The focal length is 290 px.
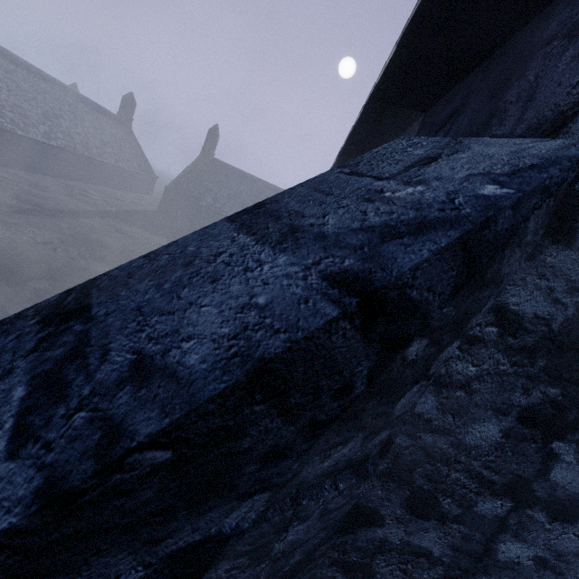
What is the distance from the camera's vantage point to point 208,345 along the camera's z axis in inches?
20.6

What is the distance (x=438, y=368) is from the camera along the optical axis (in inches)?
40.8

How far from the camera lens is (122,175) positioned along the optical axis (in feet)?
129

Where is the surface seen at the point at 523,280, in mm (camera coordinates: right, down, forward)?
(779, -32, 964)

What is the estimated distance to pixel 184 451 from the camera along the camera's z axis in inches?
18.4

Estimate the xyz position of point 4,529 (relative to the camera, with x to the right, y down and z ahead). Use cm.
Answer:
(-35, 29, 35)

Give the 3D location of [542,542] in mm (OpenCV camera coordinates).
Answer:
(1054, 1054, 1207)

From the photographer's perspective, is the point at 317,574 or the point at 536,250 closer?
the point at 536,250

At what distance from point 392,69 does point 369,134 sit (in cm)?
145

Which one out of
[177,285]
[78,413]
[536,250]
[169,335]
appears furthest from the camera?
[536,250]

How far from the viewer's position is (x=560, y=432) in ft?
3.58

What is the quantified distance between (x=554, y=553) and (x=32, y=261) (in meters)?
15.3

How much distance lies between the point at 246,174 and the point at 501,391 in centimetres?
4350

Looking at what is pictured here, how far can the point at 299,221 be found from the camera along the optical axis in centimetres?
85

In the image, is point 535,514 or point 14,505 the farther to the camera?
point 535,514

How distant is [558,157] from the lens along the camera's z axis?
756mm

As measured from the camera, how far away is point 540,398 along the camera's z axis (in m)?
1.06

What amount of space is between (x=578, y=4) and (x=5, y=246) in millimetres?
16391

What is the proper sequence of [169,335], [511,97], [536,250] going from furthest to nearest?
1. [511,97]
2. [536,250]
3. [169,335]

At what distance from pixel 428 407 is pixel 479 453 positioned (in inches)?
11.5

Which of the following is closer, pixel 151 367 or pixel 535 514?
pixel 151 367

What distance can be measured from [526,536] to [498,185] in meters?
1.45

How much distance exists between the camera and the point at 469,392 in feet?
3.48
